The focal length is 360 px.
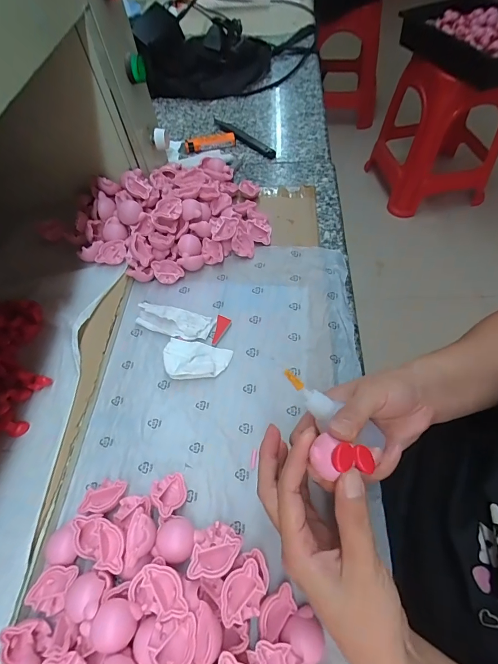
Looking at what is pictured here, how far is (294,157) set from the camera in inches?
21.95

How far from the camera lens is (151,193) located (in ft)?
1.41

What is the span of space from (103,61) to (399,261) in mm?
1621

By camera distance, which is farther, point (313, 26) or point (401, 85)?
point (401, 85)

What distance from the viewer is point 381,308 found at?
172.5cm

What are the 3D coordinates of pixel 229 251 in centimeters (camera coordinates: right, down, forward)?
(-2.3, -9.8, 43.2)

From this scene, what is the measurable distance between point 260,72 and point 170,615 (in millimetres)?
860

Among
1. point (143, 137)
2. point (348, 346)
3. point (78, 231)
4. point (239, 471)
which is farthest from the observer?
point (143, 137)

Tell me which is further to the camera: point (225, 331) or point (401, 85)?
point (401, 85)

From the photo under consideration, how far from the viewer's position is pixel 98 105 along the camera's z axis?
1.239 feet

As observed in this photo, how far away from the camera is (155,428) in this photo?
0.32m

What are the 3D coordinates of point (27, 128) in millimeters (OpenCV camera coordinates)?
(-255, -234, 411)

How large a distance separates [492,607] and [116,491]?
0.30 meters

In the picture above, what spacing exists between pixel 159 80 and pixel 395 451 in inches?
28.92

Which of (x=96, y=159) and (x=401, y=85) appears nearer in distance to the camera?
(x=96, y=159)

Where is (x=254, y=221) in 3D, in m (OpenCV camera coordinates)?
(0.007, -0.134, 0.436)

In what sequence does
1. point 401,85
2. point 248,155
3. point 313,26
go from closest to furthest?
point 248,155, point 313,26, point 401,85

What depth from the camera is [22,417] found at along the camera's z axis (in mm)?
325

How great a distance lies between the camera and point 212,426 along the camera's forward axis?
1.045ft

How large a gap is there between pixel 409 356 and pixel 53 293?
6.098 feet

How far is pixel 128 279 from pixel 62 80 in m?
0.21

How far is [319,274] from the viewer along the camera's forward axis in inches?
16.20

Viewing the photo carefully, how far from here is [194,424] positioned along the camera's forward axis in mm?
322
